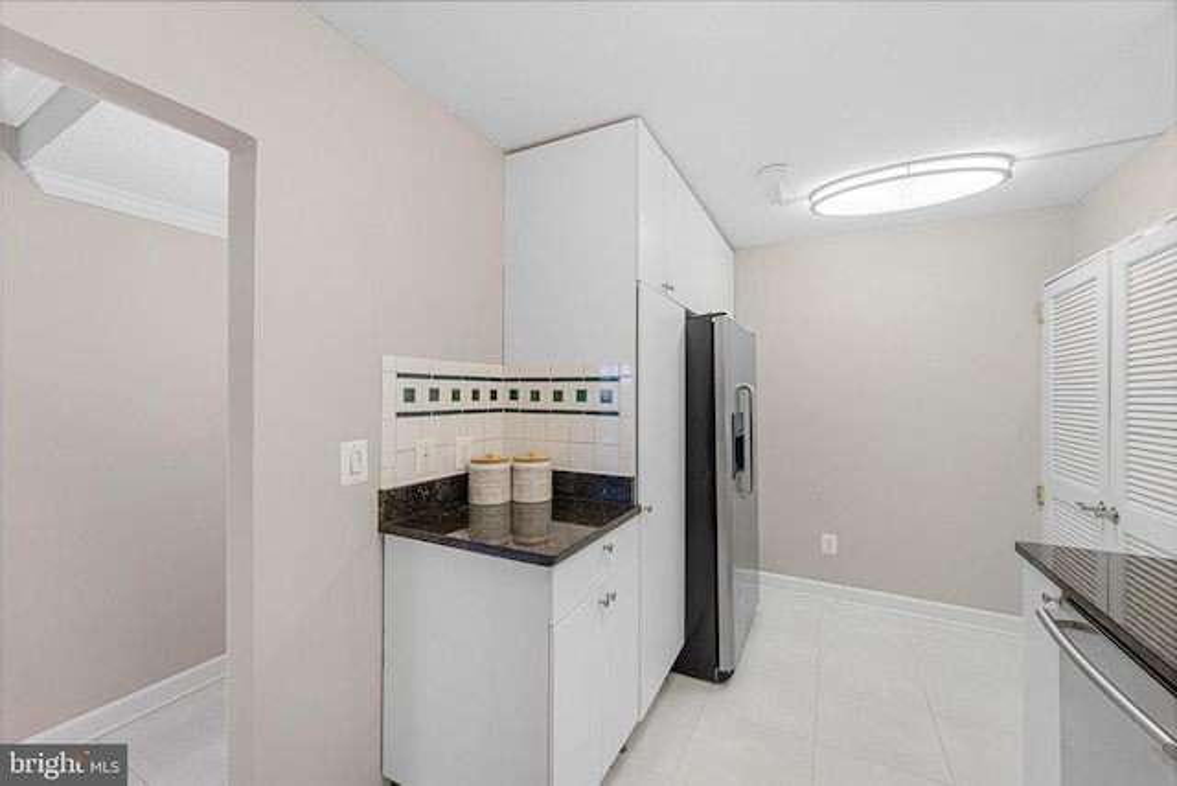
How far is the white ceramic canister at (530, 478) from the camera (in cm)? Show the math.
Edge pixels: (531, 453), (531, 503)
True size ≈ 18.1 cm
Size in the image = 503 − 453 = 50 px
Focal length ≈ 480 px
Depth = focal length × true size / size in the image = 480 × 18.1 / 50 = 173.8 cm
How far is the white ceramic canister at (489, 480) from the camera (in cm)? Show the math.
Edge pixels: (489, 453), (489, 505)
True size ≈ 18.4 cm
Size in the image = 505 − 453 = 52 px
Depth = focal length × true size / size in the image = 480 × 18.4 / 52 = 169.8 cm
